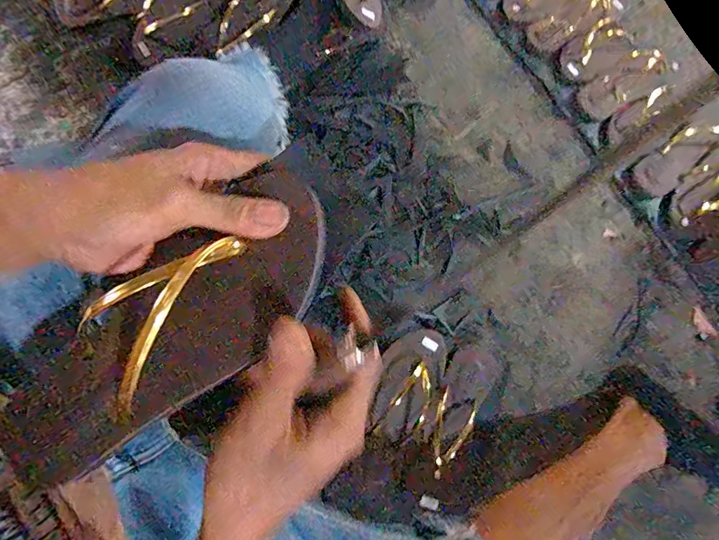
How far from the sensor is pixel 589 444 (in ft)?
1.92

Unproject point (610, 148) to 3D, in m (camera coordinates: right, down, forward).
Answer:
(0.458, -0.222, 0.775)

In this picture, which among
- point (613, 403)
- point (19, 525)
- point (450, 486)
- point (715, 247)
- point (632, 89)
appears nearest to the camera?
point (19, 525)

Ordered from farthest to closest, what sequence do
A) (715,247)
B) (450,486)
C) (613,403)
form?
(715,247), (613,403), (450,486)

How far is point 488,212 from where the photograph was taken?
2.449ft

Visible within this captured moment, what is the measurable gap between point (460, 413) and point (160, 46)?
0.74 m

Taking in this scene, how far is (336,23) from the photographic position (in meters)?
0.73

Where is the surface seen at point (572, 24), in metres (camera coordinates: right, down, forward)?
(0.417, -0.480, 0.828)

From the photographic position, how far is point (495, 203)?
2.465 feet

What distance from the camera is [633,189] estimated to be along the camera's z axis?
760 mm

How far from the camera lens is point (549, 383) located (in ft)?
2.15

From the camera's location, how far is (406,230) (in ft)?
2.31

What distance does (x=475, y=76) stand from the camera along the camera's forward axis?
2.630 ft

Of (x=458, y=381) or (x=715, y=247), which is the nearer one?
(x=458, y=381)

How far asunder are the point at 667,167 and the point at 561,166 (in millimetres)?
182

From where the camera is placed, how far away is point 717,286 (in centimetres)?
70.1

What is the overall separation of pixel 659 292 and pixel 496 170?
342 millimetres

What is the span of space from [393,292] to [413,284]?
3.7 centimetres

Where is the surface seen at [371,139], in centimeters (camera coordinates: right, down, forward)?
(2.0, -22.5, 72.8)

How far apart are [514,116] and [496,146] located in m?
0.07

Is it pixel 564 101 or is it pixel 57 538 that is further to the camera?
pixel 564 101

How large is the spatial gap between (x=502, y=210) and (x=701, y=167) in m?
0.35

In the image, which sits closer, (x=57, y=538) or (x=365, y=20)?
(x=57, y=538)
